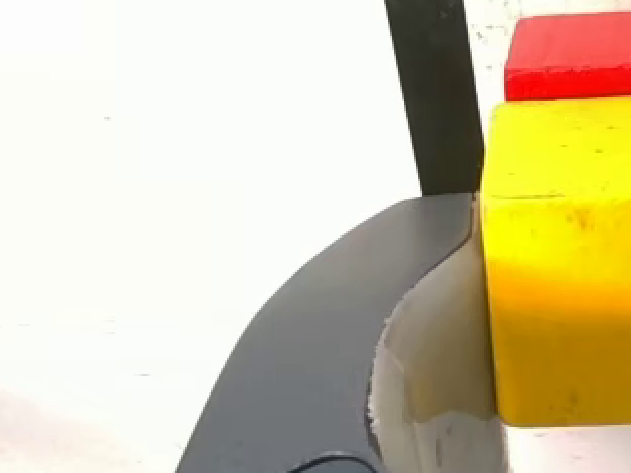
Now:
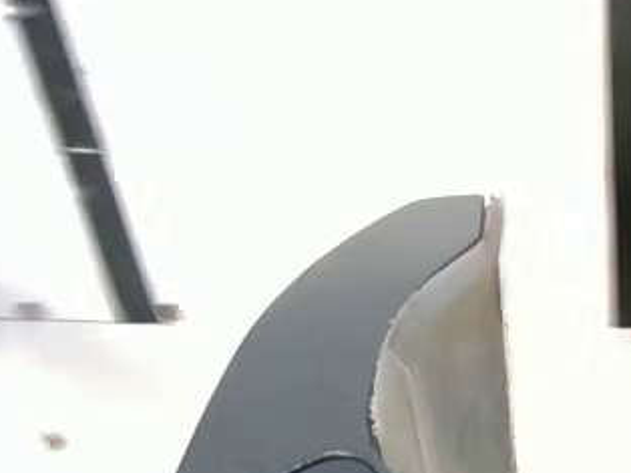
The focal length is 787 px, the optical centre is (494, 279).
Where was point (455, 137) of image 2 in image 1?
[214, 77]
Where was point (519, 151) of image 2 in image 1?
[295, 89]
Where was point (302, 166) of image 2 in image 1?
[38, 127]
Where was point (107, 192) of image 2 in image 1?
out of view
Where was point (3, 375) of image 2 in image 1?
out of view
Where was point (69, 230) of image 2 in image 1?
out of view
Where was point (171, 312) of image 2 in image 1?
out of view
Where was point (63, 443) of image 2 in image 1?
out of view
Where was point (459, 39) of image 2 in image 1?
out of view
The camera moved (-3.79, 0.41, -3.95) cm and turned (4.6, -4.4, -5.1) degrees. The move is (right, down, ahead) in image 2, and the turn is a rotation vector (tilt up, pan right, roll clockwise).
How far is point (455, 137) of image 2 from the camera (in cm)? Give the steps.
Match in image 1: (214, 77)
Lens distortion: small
Without the rotation = (214, 77) rotated by (-4.6, 4.4, 5.1) degrees = (300, 127)
Shift in x = 300 − 455 = -155 px
Pixels from centre = 300 − 494 = -194 px
Depth = (focal length × move right − pixels from centre × move ahead) ÷ shift = (787 × (-3.79) − (-194) × (-3.95)) ÷ (-155) = (-2982.73 − 766.3) ÷ (-155) = -3749.03 ÷ (-155) = 24.2 cm
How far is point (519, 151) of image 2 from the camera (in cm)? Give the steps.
Match in image 1: (295, 89)
Lens distortion: small
Without the rotation = (295, 89) rotated by (-4.6, 4.4, 5.1) degrees = (375, 143)
Shift in x = 375 − 519 = -144 px
Pixels from centre = 375 − 494 = -119 px
Depth = (focal length × move right − pixels from centre × move ahead) ÷ shift = (787 × (-3.79) − (-119) × (-3.95)) ÷ (-144) = (-2982.73 − 470.05) ÷ (-144) = -3452.78 ÷ (-144) = 24.0 cm
